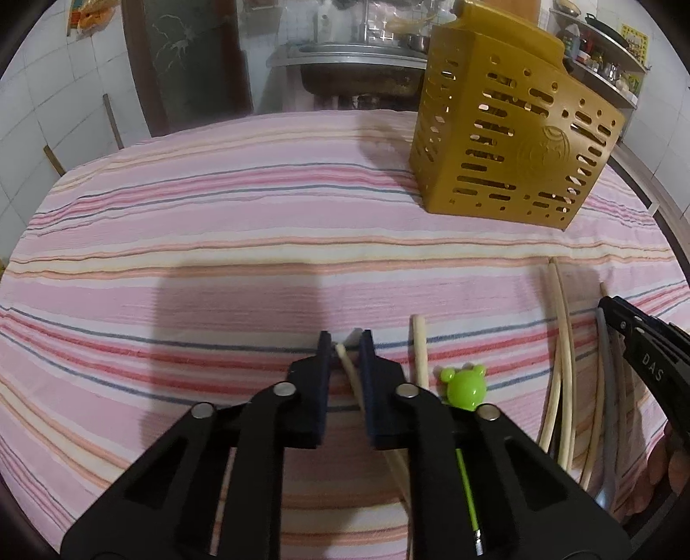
How much farther the yellow perforated utensil holder at <509, 142> is than the green frog-headed utensil at <463, 385> from the camera: 26 mm.
As the crow flies, the steel sink at <353, 73> to the green frog-headed utensil at <463, 385> is 925 mm.
Along the camera's viewing axis, pixel <364, 155> is 215 mm out.
The cream chopstick at <348, 366> is at a depth of 117 mm.
